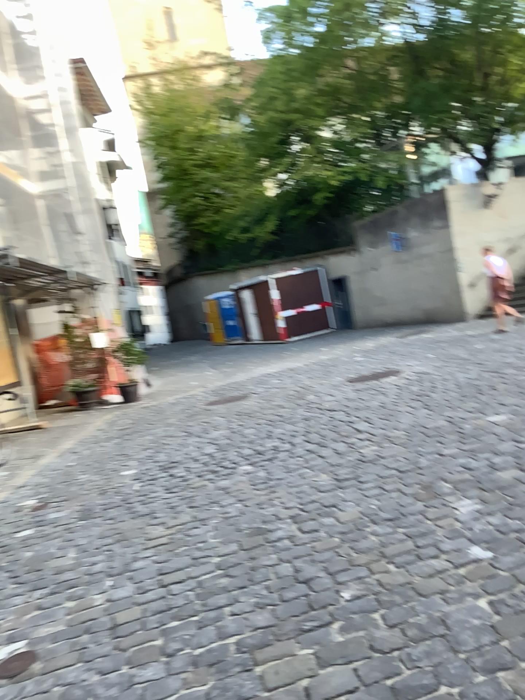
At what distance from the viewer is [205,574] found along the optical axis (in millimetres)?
2938

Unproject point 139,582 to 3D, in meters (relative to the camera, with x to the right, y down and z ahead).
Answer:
(-0.63, 1.24, 3.01)

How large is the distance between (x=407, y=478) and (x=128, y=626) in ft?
6.10

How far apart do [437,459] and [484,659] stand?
2016 mm

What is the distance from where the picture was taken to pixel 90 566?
3.36 m

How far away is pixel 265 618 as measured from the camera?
241 centimetres

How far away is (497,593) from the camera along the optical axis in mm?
2211

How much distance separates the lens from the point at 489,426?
4242 mm

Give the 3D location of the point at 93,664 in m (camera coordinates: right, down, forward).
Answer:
(-0.69, 1.32, 2.39)

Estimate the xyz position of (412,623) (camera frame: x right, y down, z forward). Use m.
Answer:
(0.56, 1.04, 2.15)

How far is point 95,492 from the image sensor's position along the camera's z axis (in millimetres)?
4832

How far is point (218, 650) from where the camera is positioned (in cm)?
226

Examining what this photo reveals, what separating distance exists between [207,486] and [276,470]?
1.73 feet

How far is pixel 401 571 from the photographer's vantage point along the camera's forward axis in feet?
8.28

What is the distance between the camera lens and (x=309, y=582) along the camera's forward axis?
261cm
